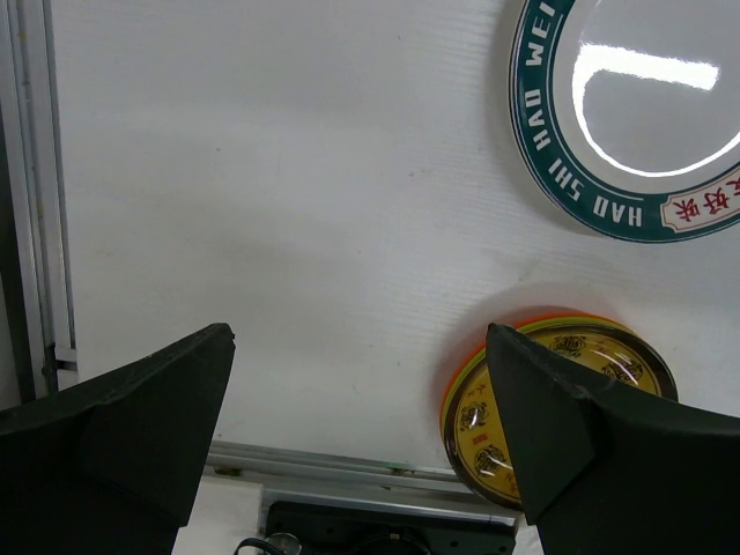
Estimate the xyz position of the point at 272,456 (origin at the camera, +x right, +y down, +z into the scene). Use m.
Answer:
(-0.074, 0.127, 0.332)

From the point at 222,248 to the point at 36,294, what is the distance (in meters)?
0.155

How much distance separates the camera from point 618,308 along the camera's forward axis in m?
0.292

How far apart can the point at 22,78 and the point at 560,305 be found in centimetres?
35.0

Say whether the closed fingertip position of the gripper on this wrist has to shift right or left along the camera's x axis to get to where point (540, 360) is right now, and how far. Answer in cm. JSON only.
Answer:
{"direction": "right", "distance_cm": 4.5}

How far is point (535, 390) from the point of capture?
0.101 meters

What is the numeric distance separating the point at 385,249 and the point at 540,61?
5.06 inches

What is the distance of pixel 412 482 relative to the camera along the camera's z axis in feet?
1.126

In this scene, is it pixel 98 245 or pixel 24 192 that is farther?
pixel 24 192

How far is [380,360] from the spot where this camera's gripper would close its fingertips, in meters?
0.158

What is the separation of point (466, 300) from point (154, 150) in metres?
0.205

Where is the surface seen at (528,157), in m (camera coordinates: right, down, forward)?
(0.082, -0.066, 0.237)

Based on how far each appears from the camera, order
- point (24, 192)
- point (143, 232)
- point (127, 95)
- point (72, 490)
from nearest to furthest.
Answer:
point (72, 490), point (127, 95), point (143, 232), point (24, 192)

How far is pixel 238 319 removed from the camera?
0.955 feet

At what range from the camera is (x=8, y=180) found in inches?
11.70

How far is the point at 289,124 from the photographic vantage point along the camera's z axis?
0.249 m

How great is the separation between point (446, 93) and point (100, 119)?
191 mm

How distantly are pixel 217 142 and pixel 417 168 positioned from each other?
113mm

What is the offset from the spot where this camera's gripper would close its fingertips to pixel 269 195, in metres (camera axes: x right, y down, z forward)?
(-0.054, -0.067, 0.113)

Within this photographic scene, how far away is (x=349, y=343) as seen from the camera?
29.9cm

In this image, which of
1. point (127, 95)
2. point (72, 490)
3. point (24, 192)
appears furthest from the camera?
point (24, 192)

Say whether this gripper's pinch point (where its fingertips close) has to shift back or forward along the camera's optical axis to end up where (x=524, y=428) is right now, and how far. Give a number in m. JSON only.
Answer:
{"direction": "back", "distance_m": 0.040}

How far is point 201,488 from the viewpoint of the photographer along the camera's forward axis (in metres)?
0.334

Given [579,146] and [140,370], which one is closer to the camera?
[140,370]

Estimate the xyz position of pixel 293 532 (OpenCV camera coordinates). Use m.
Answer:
(-0.064, 0.199, 0.360)

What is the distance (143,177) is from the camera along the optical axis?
258 millimetres

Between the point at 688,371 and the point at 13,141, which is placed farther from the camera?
the point at 688,371
